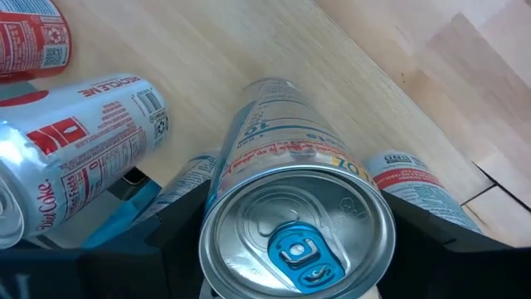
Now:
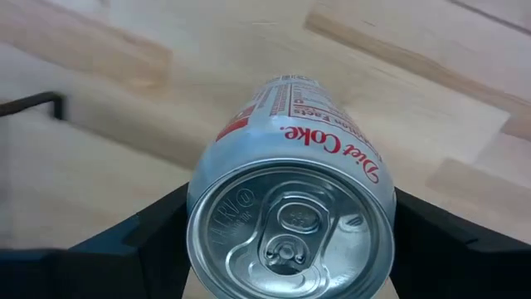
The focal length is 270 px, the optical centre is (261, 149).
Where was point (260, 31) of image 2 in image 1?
out of view
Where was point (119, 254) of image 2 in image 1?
on the gripper
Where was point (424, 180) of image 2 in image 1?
[430, 33]
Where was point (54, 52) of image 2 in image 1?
out of view
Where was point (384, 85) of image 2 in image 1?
out of view
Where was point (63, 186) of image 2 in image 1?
out of view
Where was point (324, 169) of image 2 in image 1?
moved
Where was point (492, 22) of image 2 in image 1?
out of view
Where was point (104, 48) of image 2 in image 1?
out of view
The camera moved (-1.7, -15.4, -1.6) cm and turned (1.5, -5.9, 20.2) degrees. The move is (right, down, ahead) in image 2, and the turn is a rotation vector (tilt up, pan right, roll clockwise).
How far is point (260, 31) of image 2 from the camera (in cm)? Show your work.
Same point in image 1: out of view, so can't triangulate
Estimated depth ≈ 18.1 cm
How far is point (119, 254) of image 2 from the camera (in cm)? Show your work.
Same point in image 1: it moves with the camera, so can't triangulate
Estimated depth ≈ 5.4 cm
